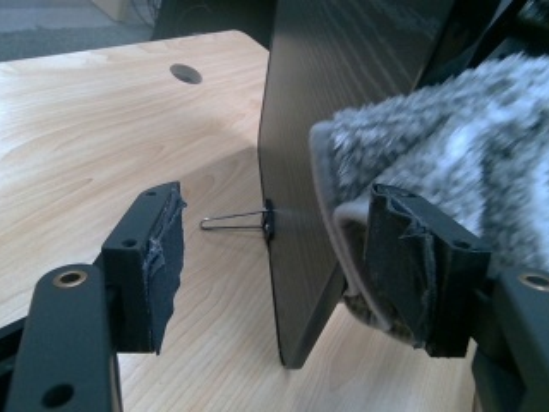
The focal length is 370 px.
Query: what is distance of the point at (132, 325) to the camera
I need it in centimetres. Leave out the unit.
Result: 7.4
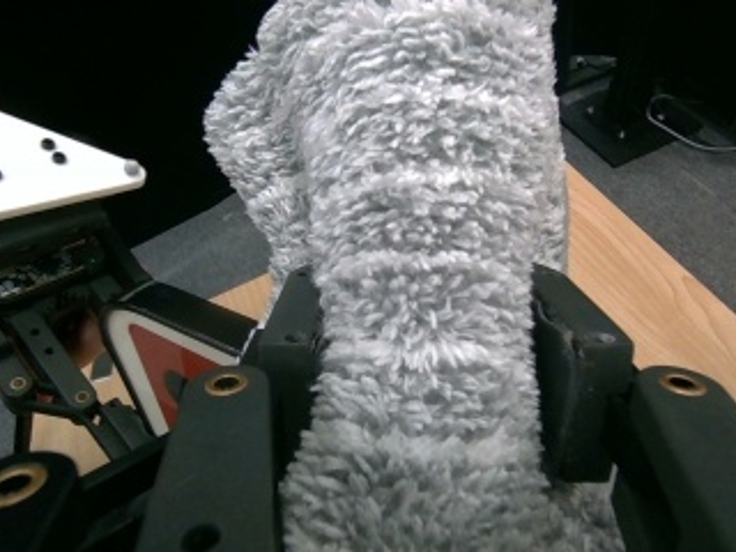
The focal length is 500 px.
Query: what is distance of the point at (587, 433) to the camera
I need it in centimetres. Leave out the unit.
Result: 7.5
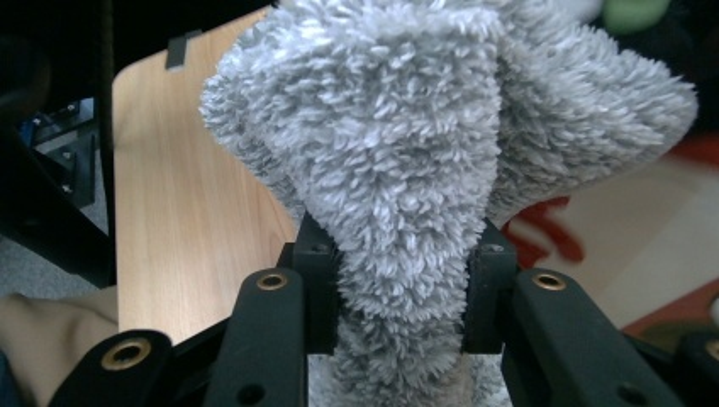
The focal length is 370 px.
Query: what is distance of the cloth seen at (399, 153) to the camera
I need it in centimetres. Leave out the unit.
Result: 7.3
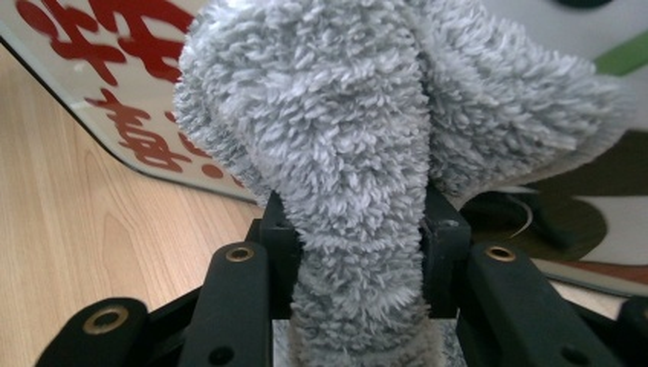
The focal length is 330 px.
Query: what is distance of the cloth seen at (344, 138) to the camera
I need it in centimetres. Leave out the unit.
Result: 7.1
